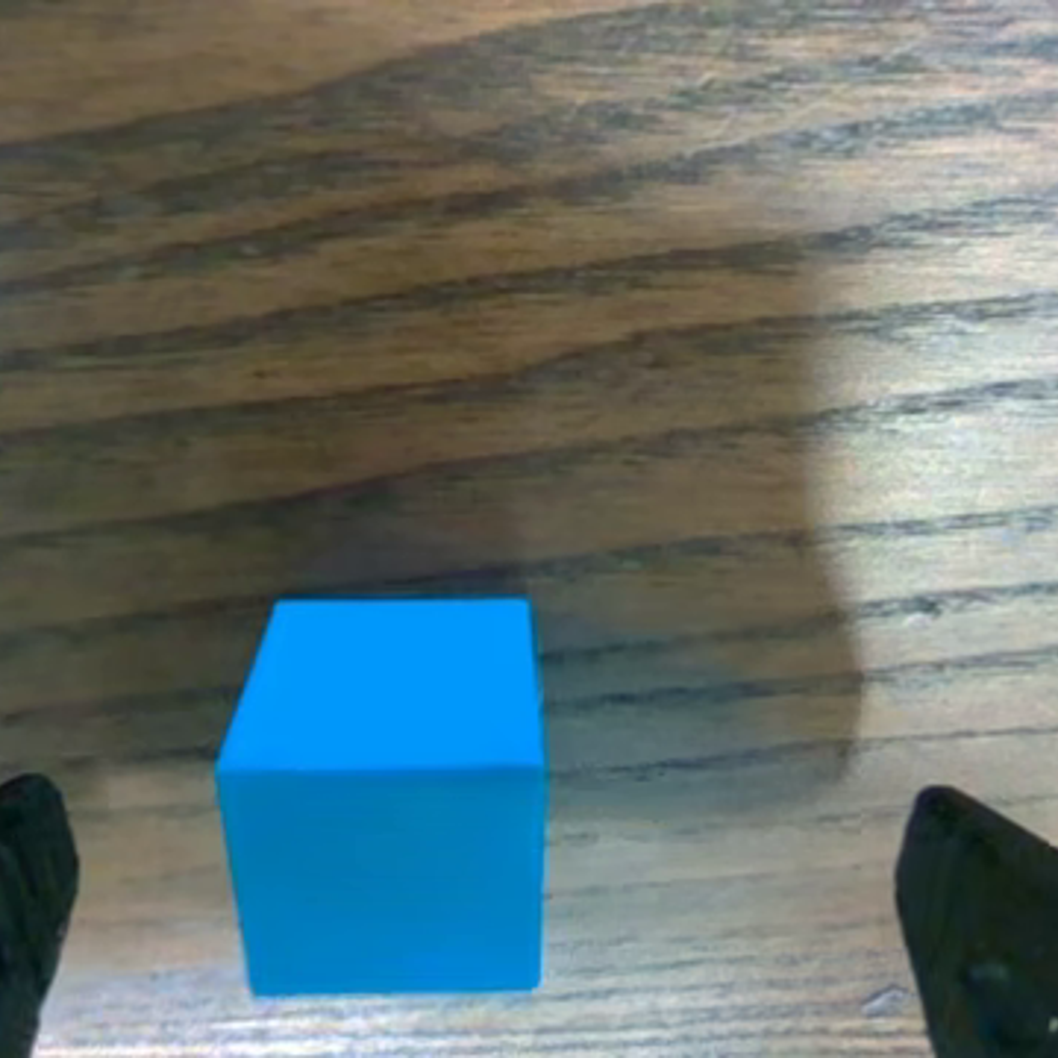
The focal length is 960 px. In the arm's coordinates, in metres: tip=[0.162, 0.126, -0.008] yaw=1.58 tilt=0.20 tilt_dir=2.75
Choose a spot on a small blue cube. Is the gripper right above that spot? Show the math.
Small blue cube: at (383, 747)
Spot straight below the gripper: (490, 824)
Gap right in the image ≈ -0.008 m
Gap up in the image ≈ 0.020 m
Image right, in the arm's axes = (cos(yaw), sin(yaw)) = (cos(1.58), sin(1.58)) = (-0.009, 1.000)
Image up, in the arm's axes = (-sin(yaw), cos(yaw)) = (-1.000, -0.009)
Move = gap right × image right + gap up × image up = -0.008 × (-0.009, 1.000) + 0.020 × (-1.000, -0.009) = (-0.020, -0.008) m
Goal = tip + move = (0.162, 0.126) + (-0.020, -0.008) = (0.142, 0.118) m
Length of the move = √((-0.020)² + (-0.008)²) = 0.022 m
Lined up (within 0.02 m)? 0.022 ≥ 0.02, so no
